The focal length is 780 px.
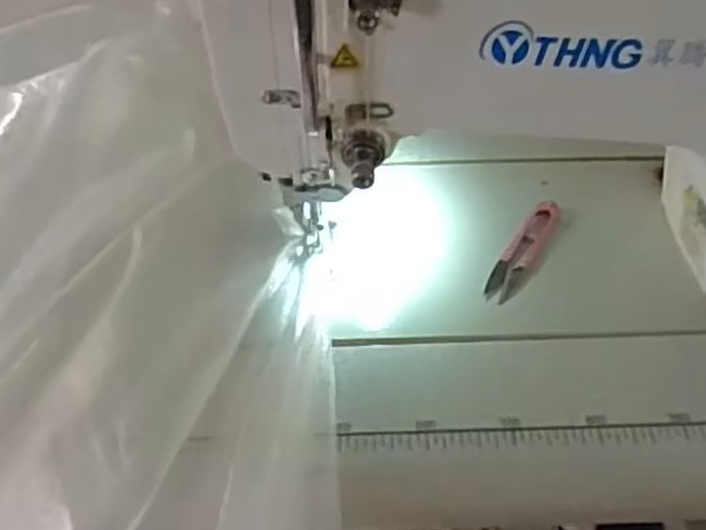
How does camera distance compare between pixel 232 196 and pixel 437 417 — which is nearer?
pixel 437 417

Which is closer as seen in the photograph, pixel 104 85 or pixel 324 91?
pixel 324 91

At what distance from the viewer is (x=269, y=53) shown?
40.8 centimetres

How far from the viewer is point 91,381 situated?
0.44 metres

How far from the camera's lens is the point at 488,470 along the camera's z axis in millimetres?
450

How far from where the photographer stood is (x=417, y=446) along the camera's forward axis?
45.2 centimetres

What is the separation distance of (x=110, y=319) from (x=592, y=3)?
0.32 meters

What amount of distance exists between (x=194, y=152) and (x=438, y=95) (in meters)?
0.25

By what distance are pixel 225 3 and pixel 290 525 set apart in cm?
26.4

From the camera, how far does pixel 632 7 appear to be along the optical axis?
1.265ft

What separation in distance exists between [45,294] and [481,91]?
0.28 metres

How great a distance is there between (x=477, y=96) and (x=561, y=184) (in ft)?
0.66

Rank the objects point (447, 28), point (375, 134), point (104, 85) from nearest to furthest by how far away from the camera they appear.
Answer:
1. point (447, 28)
2. point (375, 134)
3. point (104, 85)

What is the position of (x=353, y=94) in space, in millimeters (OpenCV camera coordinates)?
(1, -93, 424)

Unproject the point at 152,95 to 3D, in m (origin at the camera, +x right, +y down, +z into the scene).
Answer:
(-0.155, -0.132, 0.611)

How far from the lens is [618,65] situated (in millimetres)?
400

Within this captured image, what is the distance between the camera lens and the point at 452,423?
0.46 meters

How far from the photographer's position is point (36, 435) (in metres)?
0.43

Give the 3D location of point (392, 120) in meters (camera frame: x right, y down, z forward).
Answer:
(0.022, -0.081, 0.437)

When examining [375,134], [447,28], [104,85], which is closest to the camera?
[447,28]

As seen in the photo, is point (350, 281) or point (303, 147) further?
point (350, 281)

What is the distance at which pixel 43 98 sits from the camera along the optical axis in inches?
21.05

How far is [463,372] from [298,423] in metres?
0.12
